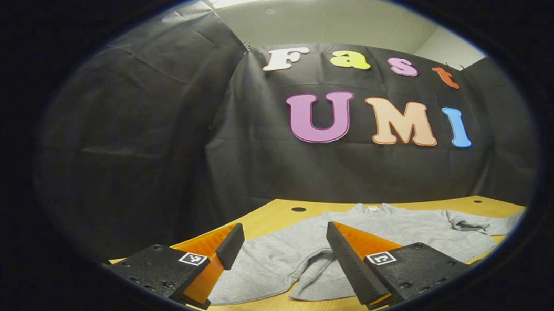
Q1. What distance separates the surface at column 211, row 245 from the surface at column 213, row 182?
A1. It's about 77.0 cm.

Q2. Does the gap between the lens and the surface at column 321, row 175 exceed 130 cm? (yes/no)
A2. no

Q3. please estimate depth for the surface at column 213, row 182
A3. Approximately 80.6 cm.

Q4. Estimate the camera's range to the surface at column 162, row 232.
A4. Around 51.9 cm.

